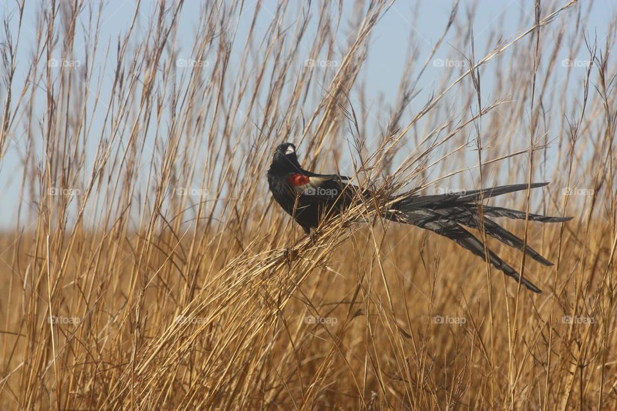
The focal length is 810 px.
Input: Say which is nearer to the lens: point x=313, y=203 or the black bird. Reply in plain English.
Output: Checking point x=313, y=203 against the black bird, the one with less depth is the black bird.
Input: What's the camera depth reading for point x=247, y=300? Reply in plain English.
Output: The camera is separated from point x=247, y=300 by 4.1 ft.
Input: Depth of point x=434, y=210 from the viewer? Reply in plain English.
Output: The distance between the camera and point x=434, y=210 comes out to 3.8 ft.
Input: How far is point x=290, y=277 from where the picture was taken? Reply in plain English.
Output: In camera coordinates, point x=290, y=277 has a depth of 4.0 ft.
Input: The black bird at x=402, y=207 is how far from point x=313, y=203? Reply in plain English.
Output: The actual distance between point x=313, y=203 and the black bird at x=402, y=207 is close to 0.8 ft.
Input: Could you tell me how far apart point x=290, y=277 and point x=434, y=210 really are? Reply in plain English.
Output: Taking depth into account, point x=290, y=277 and point x=434, y=210 are 0.8 ft apart.
